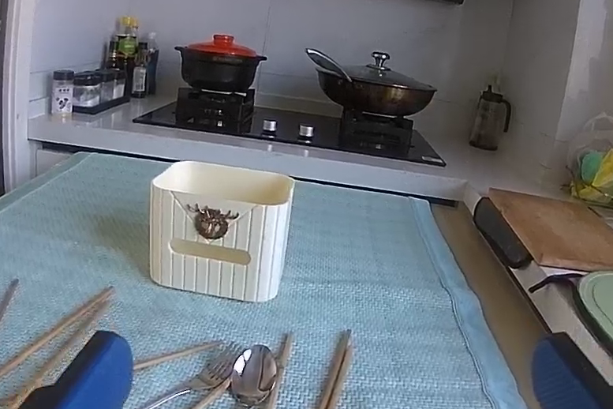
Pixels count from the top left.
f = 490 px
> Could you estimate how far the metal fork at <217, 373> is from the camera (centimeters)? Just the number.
41
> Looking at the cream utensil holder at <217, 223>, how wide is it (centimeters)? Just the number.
16
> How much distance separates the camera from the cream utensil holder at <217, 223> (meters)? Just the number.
0.53
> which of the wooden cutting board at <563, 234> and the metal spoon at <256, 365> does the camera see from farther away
wooden cutting board
